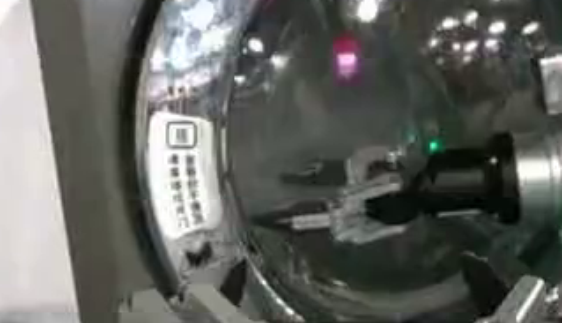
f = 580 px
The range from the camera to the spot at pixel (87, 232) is 20.9 inches.
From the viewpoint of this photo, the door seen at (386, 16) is 22.2 inches away.
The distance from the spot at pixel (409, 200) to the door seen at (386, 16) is 8.9 inches.
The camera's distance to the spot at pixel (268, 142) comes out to 22.1 inches.
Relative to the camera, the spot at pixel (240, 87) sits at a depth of 21.2 inches.
